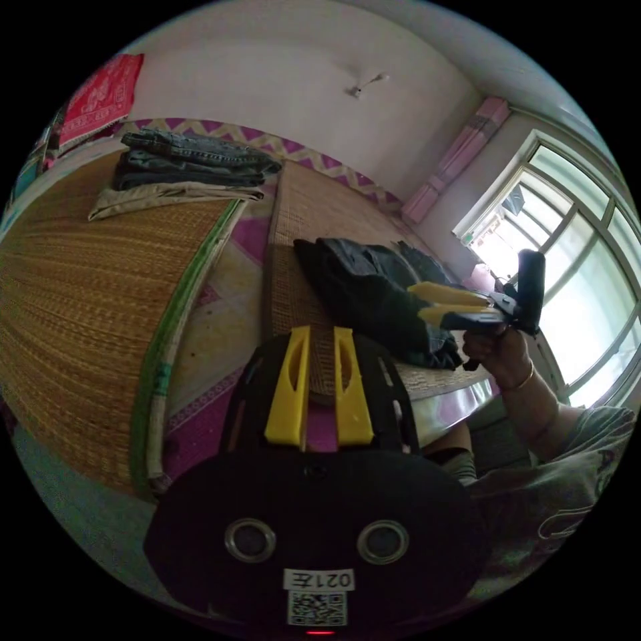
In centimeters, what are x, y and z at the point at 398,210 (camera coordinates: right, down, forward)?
(92.3, -143.7, 200.2)

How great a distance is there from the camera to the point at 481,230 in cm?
134.3

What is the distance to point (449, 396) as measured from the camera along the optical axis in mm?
389

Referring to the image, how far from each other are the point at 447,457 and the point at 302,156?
245.0 centimetres

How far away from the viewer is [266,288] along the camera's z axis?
30.1 cm

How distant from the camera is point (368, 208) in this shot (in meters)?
1.291

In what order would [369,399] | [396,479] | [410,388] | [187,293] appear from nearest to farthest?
[396,479] < [369,399] < [187,293] < [410,388]

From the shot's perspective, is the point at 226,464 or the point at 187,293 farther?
the point at 187,293

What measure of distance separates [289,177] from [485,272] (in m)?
1.354

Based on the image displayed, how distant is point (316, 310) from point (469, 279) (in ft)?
4.288

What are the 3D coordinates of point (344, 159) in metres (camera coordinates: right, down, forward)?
(0.212, -1.718, 1.504)

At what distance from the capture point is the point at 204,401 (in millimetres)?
170

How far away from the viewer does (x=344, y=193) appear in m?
1.250

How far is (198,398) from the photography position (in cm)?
16.9

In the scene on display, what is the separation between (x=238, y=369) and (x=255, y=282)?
0.161 m

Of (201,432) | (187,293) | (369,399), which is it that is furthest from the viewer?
(187,293)

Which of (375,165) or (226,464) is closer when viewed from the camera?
(226,464)

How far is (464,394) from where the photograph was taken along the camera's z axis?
1.412 feet

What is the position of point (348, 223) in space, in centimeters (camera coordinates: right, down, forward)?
(10.3, -44.2, 74.3)

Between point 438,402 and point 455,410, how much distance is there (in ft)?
0.262

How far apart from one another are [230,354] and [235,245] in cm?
24.1

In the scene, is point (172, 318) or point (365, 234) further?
point (365, 234)

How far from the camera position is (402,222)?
6.057 feet
